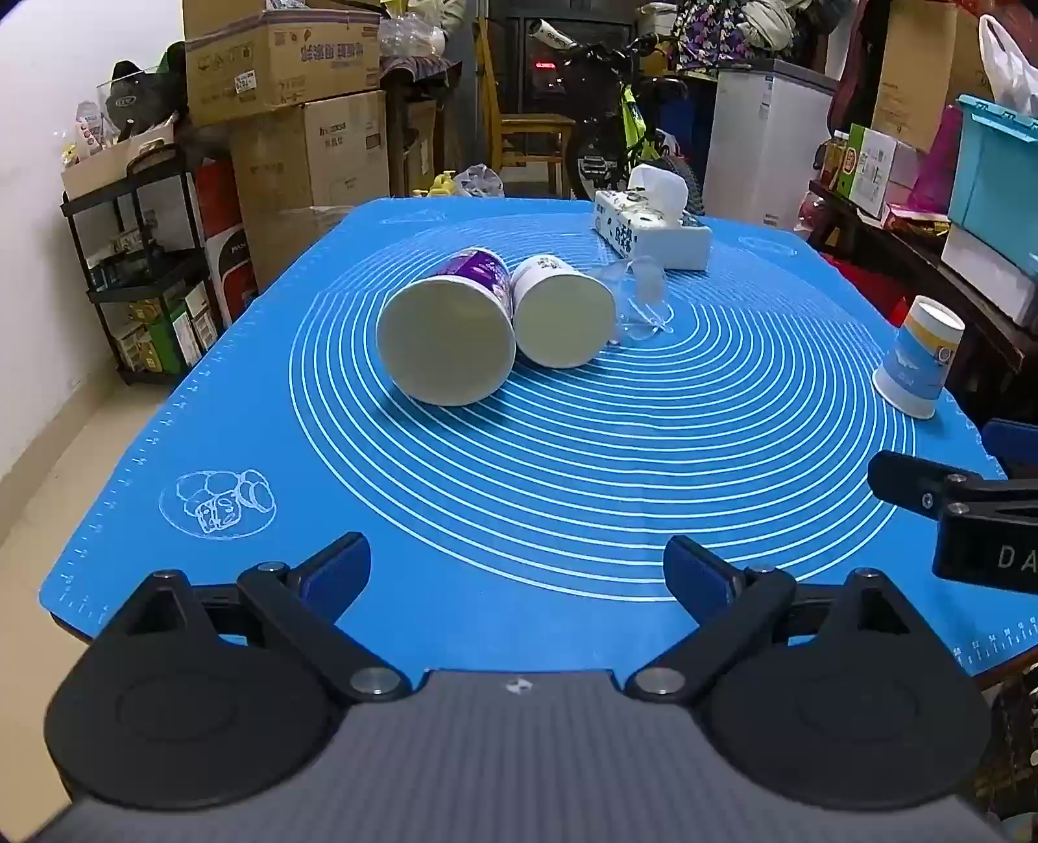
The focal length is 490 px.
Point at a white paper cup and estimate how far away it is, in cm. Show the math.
Position in the image: (445, 338)
Opposite edges: (376, 334), (511, 322)
Size in the image = √((511 - 376)² + (334 - 322)²) = 136 px
True size ≈ 7.8 cm
Depth = focal length × true size / size in the image = 490 × 7.8 / 136 = 28.1 cm
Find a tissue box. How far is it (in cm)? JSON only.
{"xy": [636, 229], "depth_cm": 43.9}
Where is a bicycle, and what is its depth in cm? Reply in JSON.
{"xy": [614, 104], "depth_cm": 135.6}
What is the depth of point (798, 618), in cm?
8.3
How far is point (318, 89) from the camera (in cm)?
81.5
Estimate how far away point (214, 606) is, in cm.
8.1
